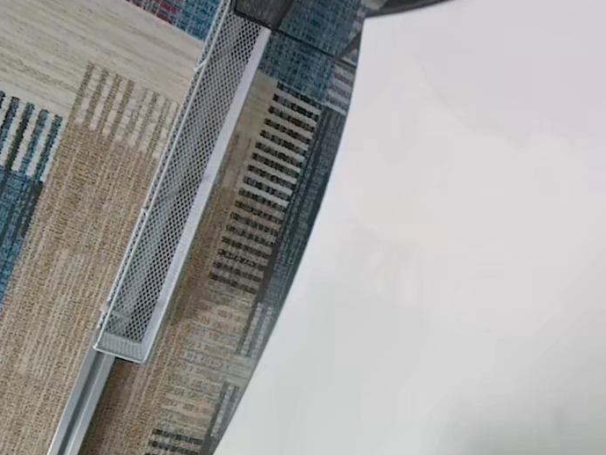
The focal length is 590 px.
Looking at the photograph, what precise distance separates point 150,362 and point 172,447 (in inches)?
4.16

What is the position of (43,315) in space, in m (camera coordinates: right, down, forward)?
(-0.279, 0.098, 0.746)

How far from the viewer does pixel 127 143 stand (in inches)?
29.97

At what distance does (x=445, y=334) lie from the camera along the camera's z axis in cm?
11.1

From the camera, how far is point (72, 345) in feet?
2.466

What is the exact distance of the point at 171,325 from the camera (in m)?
0.771

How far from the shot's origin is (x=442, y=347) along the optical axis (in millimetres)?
112

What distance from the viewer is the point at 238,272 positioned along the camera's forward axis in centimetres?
78.6

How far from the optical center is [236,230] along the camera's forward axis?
785 millimetres

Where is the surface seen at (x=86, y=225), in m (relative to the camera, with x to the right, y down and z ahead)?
(-0.233, 0.004, 0.754)

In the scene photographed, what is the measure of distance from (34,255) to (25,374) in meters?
0.126

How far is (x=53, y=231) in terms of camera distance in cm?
74.7

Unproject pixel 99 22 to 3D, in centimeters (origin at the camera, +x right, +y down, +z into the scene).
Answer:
(-21.1, -20.7, 75.4)

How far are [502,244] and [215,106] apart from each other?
67.0 cm

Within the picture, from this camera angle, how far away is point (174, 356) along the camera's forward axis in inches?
30.44
